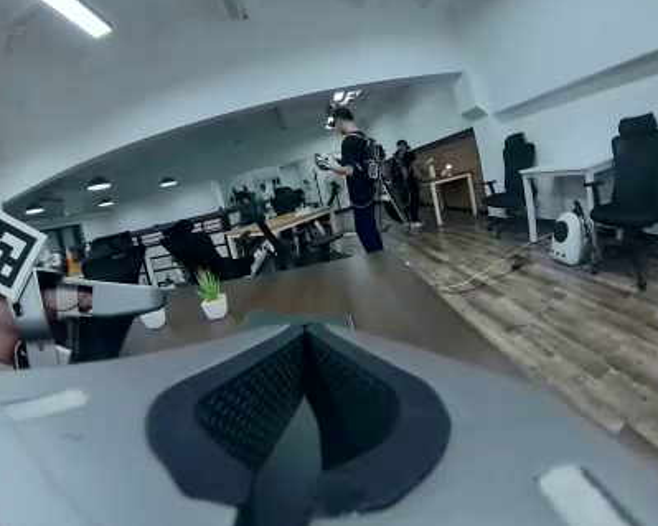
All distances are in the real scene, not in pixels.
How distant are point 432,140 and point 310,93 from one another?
8.607ft

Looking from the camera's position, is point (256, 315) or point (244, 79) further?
point (244, 79)

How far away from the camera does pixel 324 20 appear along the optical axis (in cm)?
203.1

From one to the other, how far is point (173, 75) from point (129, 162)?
2645mm

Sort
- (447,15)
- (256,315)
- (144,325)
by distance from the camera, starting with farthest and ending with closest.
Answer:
(447,15) → (144,325) → (256,315)

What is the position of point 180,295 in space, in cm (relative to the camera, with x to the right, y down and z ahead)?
(-50.6, 13.3, 79.3)

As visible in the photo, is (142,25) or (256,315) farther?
(142,25)

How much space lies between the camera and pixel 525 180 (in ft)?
6.602

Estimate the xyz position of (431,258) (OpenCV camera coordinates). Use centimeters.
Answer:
(110.3, -2.6, 264.4)

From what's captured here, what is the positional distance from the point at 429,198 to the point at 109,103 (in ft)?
18.864

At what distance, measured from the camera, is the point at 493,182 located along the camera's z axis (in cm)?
266.4

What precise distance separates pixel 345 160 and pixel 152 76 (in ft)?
8.625

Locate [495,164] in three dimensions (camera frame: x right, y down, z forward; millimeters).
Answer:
(2182, -1161, 2734)

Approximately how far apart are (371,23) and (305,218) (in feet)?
8.240

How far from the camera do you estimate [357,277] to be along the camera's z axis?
682mm

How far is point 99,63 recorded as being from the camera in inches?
70.24

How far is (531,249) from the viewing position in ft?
6.736

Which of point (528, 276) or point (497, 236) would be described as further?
point (497, 236)

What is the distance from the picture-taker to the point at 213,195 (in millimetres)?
4148

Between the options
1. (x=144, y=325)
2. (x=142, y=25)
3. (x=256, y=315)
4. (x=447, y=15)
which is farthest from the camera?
(x=447, y=15)

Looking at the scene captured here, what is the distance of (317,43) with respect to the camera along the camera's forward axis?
2.128 meters

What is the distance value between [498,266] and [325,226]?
10.060 ft

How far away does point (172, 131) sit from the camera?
2326mm
